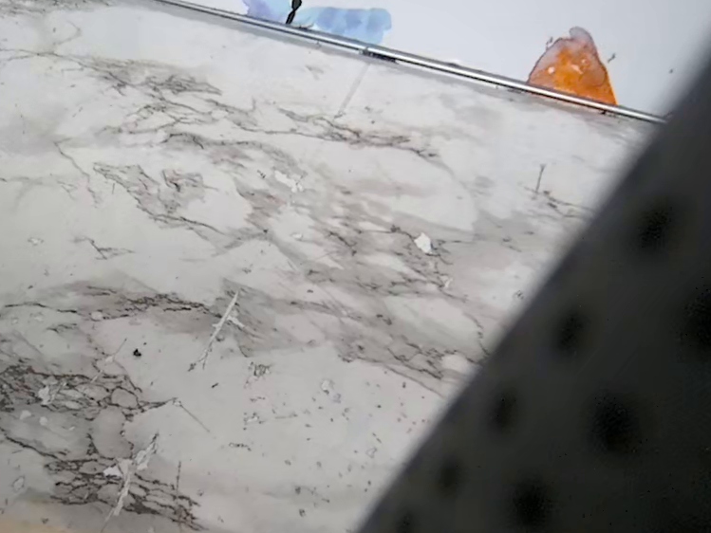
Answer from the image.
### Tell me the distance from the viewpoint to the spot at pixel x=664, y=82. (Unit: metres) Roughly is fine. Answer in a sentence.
From where the picture was taken, the spot at pixel x=664, y=82 is about 0.48 m away.

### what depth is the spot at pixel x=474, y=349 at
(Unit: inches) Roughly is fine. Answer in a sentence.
The spot at pixel x=474, y=349 lies at roughly 12 in from the camera.

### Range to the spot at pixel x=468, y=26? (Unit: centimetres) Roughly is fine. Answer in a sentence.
Relative to the camera, the spot at pixel x=468, y=26 sits at a depth of 49 cm.

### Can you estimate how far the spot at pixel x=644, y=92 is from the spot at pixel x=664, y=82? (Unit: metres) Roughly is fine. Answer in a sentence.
Between the spot at pixel x=664, y=82 and the spot at pixel x=644, y=92, the distance is 0.01 m.

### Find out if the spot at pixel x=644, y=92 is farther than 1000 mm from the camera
No

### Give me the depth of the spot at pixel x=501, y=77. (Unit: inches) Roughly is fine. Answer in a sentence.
The spot at pixel x=501, y=77 sits 20 in from the camera.

